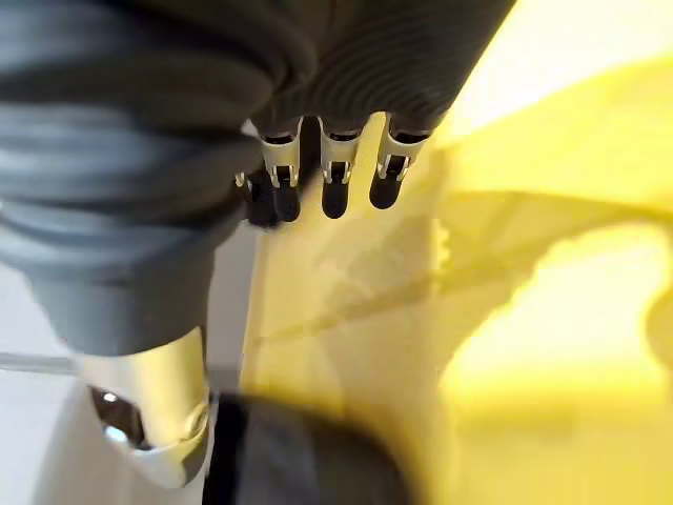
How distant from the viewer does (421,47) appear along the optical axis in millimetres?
68

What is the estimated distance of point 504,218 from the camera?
209 mm

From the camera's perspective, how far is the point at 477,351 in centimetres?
20.7

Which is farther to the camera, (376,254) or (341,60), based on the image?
(376,254)

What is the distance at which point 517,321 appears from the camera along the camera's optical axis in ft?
0.626

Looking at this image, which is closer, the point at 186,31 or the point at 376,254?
the point at 186,31

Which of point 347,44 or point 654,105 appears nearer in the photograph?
point 347,44

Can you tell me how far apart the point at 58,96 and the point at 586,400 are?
0.214 meters

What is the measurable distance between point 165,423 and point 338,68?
10.7 centimetres

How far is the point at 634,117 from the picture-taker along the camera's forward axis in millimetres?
162

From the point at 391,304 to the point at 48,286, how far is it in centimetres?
24.2

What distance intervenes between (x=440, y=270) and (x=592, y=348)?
0.327ft

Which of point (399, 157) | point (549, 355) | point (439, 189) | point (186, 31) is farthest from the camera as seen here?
point (439, 189)

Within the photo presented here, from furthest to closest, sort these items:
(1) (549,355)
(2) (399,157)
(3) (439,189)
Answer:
(3) (439,189) → (1) (549,355) → (2) (399,157)

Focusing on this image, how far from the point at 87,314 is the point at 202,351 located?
0.113 feet

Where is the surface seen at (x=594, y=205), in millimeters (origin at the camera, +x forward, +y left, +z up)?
(170, -140, 32)

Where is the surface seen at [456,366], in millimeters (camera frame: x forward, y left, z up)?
(217, -89, -64)

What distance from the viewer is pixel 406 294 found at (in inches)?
10.37

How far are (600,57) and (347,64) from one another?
19.4 cm

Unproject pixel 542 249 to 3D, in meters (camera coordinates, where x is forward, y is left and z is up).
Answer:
(0.187, -0.124, 0.010)

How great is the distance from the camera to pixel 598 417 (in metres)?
0.152

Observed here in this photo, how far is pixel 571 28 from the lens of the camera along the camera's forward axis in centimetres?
19.3

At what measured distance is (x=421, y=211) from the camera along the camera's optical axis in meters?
0.265
